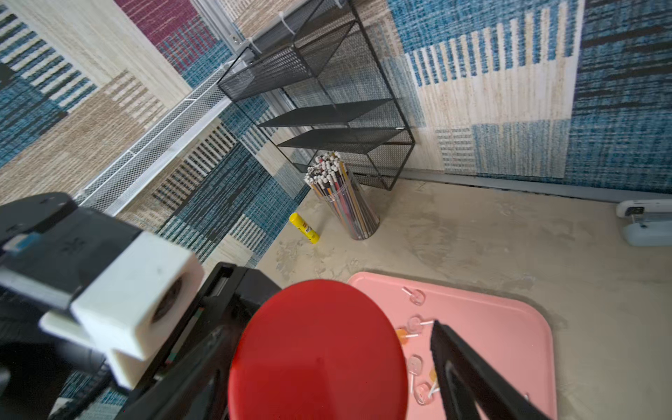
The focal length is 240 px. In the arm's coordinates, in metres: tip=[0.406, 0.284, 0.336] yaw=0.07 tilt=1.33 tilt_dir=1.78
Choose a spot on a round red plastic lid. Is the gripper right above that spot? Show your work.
Round red plastic lid: pixel (320, 352)
Where the gripper would land: (333, 342)
Error right in the picture: about 0.001 m
Error up in the picture: about -0.006 m
Picture right, in the arm's axes = (cos(yaw), sin(yaw)) = (cos(0.07), sin(0.07)) = (0.998, 0.070)
Picture up, in the arm's axes = (-sin(yaw), cos(yaw)) = (-0.070, 0.998)
Move = error right * picture right + error up * picture up = 0.001 * (0.998, 0.070) + (-0.006) * (-0.070, 0.998) = (0.001, -0.006) m
Goal = tip + move = (0.406, 0.284) + (0.001, -0.006) = (0.407, 0.278) m
Length of the move = sqrt(0.001^2 + (-0.006)^2) = 0.006 m
Lined up (within 0.02 m)? 0.006 < 0.02, so yes
